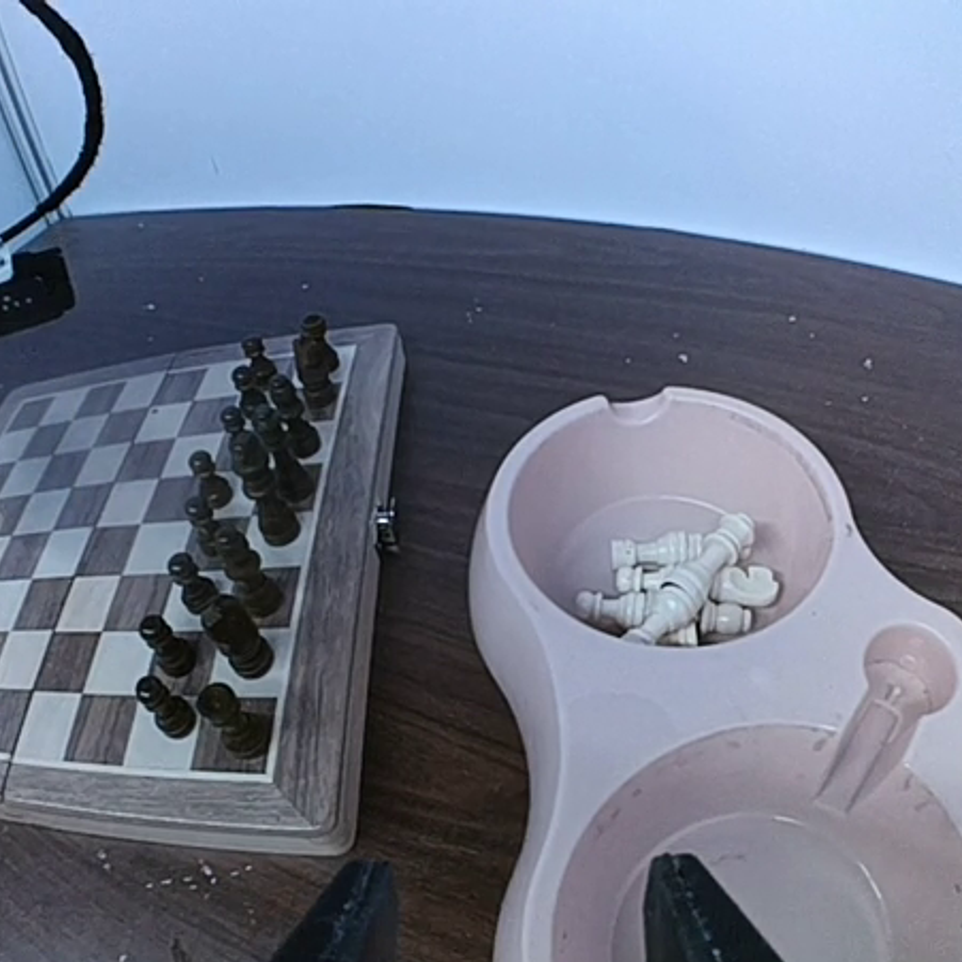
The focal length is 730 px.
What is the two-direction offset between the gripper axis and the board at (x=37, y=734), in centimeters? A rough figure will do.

The gripper should go 19 cm left and 9 cm down.

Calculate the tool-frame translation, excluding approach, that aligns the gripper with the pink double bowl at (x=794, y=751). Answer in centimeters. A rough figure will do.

You'd move 8 cm right and 6 cm down.

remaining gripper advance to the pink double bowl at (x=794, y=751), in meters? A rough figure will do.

0.09 m ahead.

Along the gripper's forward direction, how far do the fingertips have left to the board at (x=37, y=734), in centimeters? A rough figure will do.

The board at (x=37, y=734) is 12 cm ahead.

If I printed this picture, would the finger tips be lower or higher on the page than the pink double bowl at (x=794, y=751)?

In the picture, the finger tips appear lower than the pink double bowl at (x=794, y=751).

